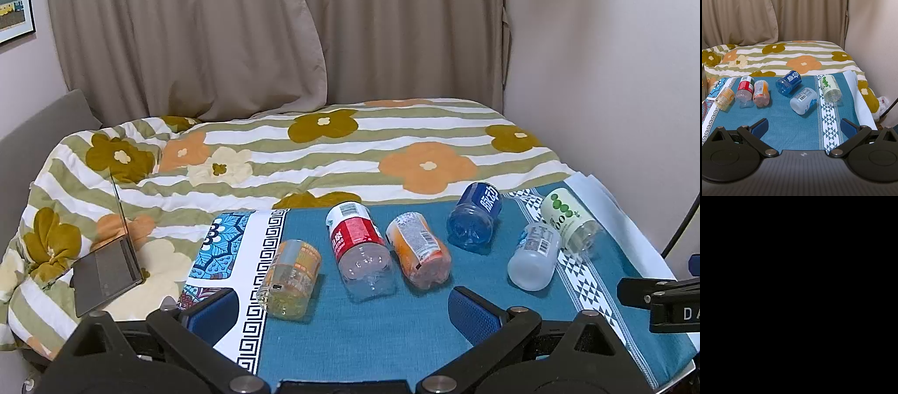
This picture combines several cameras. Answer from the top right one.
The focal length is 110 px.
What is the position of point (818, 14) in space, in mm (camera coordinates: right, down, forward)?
(224, -1036, 1092)

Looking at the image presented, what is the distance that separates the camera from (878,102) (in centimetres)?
54.6

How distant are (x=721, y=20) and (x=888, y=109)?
1.994 m

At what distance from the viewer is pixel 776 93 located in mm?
425

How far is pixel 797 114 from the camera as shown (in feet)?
1.179

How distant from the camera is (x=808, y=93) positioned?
0.342 metres

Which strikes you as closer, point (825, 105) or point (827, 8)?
point (825, 105)

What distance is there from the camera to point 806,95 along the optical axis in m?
0.335

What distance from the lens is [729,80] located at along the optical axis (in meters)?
0.493

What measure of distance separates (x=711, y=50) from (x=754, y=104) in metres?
1.346

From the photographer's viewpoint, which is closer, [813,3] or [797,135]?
[797,135]

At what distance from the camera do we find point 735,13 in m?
0.969

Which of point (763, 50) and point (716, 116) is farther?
point (763, 50)

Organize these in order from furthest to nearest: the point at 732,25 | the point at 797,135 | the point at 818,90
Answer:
1. the point at 732,25
2. the point at 818,90
3. the point at 797,135

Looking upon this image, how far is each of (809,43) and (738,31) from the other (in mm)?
1035

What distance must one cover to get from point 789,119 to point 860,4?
1.236 m

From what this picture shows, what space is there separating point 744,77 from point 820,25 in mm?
1268

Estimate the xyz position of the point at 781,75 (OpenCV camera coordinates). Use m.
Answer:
(-0.138, -0.160, 0.797)

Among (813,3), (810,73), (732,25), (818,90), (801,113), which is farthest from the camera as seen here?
(732,25)

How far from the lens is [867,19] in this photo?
2.261ft

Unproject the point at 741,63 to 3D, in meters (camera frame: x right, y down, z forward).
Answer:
(-0.590, -0.340, 0.975)

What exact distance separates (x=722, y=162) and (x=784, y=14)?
1506 mm

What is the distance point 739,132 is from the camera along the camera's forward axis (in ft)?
0.255
